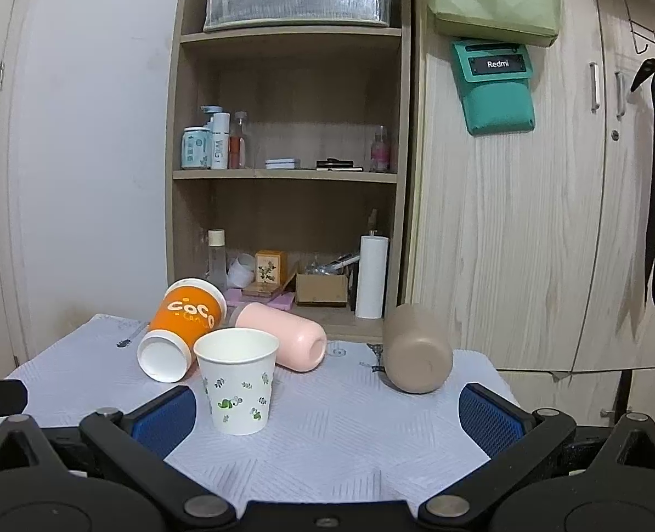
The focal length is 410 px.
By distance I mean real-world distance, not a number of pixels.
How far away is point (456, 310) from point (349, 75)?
0.68 m

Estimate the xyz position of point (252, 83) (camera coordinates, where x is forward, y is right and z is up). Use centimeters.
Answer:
(104.3, -20.6, 51.1)

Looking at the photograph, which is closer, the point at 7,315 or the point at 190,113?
the point at 190,113

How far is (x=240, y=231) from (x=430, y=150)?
0.61 metres

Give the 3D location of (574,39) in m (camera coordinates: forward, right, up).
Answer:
(0.633, 0.504, 0.480)

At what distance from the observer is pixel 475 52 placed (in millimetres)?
628

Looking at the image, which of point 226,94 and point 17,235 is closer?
point 226,94

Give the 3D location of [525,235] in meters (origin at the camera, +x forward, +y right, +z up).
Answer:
(0.731, 0.385, 0.065)

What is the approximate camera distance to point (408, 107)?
76.3cm

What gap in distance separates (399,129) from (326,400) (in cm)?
56.7

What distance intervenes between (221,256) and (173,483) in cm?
99.5

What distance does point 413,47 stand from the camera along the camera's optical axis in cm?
74.8

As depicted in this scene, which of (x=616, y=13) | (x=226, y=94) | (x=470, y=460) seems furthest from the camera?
(x=226, y=94)

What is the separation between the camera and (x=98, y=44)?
1109mm

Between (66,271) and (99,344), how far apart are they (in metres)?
1.02

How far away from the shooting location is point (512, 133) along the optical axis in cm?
69.2

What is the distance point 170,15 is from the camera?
1083 mm

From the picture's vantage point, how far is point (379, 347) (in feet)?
1.84

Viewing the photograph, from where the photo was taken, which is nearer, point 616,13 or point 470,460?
point 470,460

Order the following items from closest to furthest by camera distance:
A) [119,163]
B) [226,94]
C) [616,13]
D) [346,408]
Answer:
[346,408] < [616,13] < [226,94] < [119,163]

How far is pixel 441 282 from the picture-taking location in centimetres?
76.6

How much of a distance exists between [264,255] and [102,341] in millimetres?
584

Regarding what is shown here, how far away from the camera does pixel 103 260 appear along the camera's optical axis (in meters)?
1.27
